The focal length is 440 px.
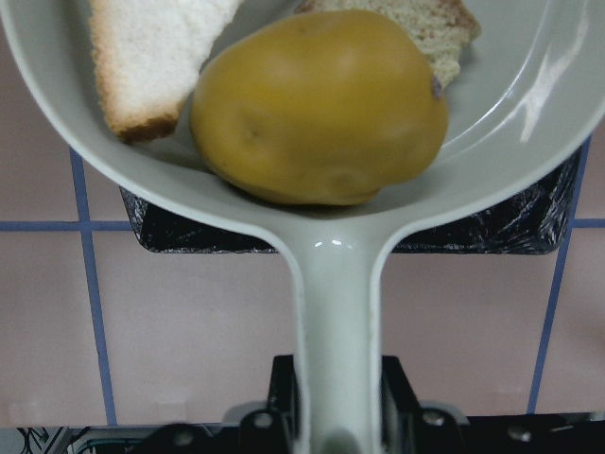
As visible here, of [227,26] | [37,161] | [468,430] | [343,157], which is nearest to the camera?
[468,430]

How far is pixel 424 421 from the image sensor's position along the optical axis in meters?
0.112

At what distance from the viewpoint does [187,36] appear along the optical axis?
147 mm

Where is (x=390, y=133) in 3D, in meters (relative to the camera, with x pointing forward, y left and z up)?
(0.130, -0.025, 0.028)

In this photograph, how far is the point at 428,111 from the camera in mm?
137

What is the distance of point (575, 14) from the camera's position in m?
0.163

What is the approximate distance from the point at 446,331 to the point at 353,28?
0.403 m

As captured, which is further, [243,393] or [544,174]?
[243,393]

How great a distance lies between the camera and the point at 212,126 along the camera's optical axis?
0.139 m

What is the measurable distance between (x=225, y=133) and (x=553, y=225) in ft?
0.477

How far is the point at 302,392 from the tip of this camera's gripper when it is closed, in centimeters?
3.2

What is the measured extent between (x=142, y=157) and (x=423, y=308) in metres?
0.371

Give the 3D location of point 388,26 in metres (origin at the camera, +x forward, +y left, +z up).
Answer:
(0.131, -0.025, 0.060)

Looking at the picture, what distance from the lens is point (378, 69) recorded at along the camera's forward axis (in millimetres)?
124

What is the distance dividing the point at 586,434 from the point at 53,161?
422mm

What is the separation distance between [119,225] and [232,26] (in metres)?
0.291

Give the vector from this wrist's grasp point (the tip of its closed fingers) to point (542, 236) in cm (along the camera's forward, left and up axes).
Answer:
(3.1, -9.2, 5.3)

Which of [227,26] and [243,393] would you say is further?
[243,393]

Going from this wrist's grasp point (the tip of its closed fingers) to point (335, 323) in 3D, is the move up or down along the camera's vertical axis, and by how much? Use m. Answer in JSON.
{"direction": "up", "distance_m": 0.029}

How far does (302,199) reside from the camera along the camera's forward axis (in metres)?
0.144

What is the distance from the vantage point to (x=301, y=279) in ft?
0.446

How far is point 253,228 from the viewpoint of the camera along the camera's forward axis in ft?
0.453

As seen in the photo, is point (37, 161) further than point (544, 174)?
Yes

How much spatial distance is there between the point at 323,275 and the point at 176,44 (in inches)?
3.58

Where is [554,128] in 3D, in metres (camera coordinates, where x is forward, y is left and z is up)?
(0.149, -0.085, 0.034)

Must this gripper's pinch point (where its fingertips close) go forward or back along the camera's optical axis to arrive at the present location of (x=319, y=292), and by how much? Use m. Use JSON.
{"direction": "back", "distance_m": 0.026}

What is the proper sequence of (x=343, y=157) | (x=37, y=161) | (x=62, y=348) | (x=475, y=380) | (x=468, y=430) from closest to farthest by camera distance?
(x=468, y=430)
(x=343, y=157)
(x=37, y=161)
(x=62, y=348)
(x=475, y=380)
